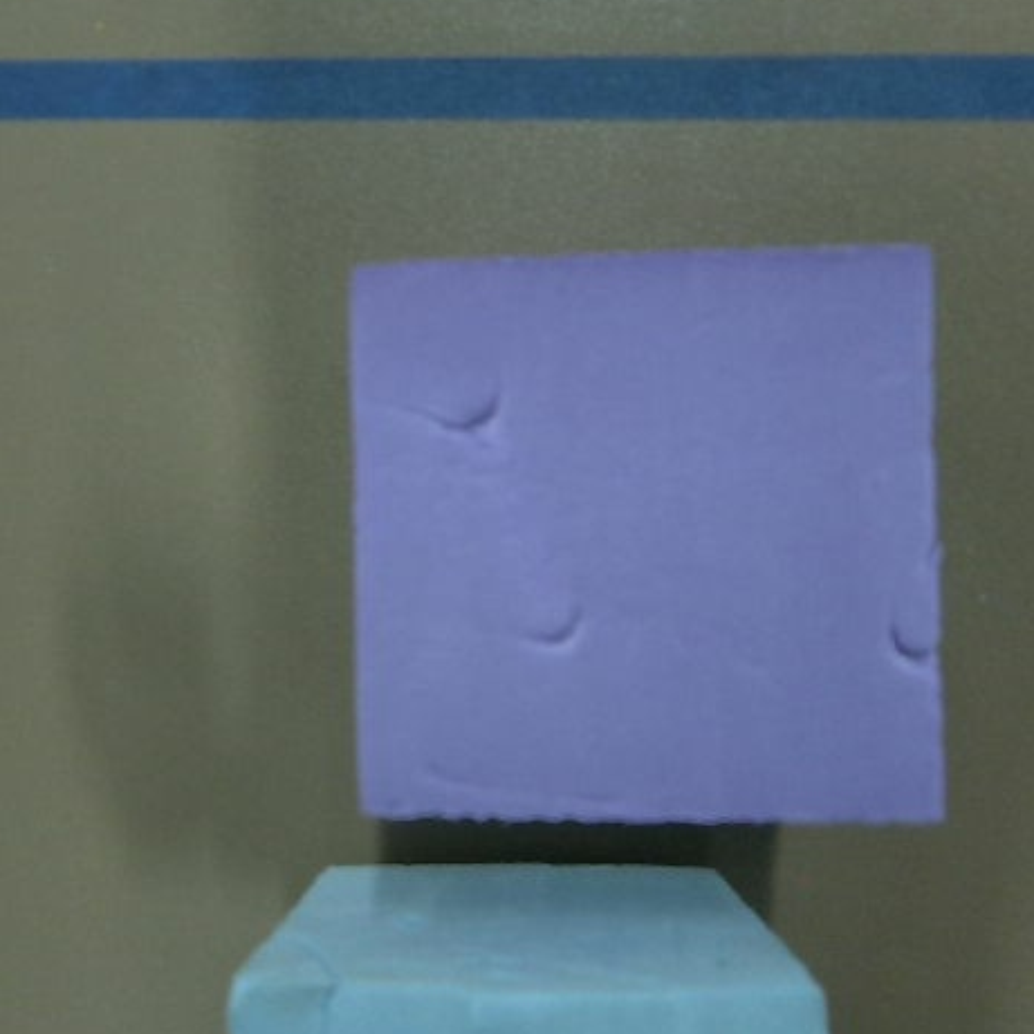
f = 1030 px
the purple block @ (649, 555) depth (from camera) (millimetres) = 110
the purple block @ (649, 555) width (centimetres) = 6.1
